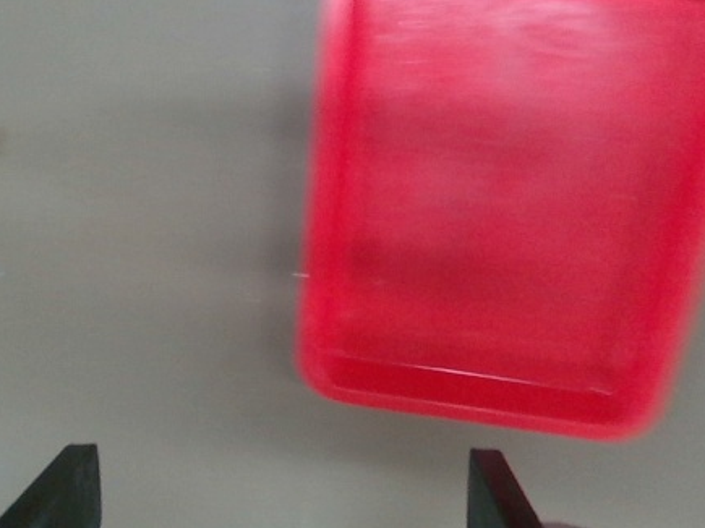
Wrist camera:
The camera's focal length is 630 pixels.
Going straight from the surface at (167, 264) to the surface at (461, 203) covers 23.1 centimetres.
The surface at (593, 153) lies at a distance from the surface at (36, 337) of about 46.8 centimetres.
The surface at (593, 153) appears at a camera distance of 42.6 centimetres.
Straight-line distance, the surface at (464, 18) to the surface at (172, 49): 20.1 centimetres.
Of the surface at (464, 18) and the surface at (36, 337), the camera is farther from the surface at (36, 337).
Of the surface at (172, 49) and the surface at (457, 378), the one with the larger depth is the surface at (457, 378).
